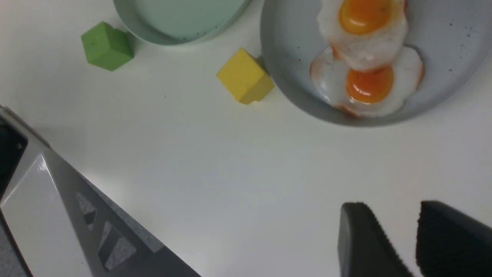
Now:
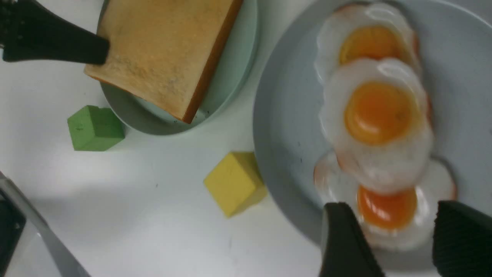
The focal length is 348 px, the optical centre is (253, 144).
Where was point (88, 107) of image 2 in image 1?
[103, 23]
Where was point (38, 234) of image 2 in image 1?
[41, 151]
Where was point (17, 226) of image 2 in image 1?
[19, 146]
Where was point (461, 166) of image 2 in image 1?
[428, 49]
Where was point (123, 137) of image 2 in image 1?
[132, 56]
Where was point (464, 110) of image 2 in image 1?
[430, 7]
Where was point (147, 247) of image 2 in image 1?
[155, 152]
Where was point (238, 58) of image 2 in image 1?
out of view
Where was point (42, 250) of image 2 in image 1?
[44, 169]
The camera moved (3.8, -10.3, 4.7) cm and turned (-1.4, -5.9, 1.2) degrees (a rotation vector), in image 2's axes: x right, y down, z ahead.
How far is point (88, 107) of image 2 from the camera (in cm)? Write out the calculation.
Match in image 1: (103, 23)
Lens distortion: small
With the camera's turn undone = (103, 23) rotated by (1.4, 5.9, -1.2) degrees = (140, 21)
Shift in y = 21 - 107 = -86 px
Pixels from centre = 21 - 144 = -123 px
Depth = (focal length * move down - pixels from centre * move ahead) / shift = (348 * (-10.3) - (-123) * 4.7) / (-86) = (-3584.4 - (-578.1)) / (-86) = -3006.3 / (-86) = 35.0 cm
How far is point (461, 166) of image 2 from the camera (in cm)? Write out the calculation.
Match in image 1: (428, 49)
Lens distortion: small
With the camera's turn undone = (428, 49) rotated by (1.4, 5.9, -1.2) degrees = (475, 29)
Shift in y = 29 - 166 = -137 px
Pixels from centre = 29 - 144 = -115 px
Depth = (focal length * move down - pixels from centre * move ahead) / shift = (348 * (-10.3) - (-115) * 4.7) / (-137) = (-3584.4 - (-540.5)) / (-137) = -3043.9 / (-137) = 22.2 cm
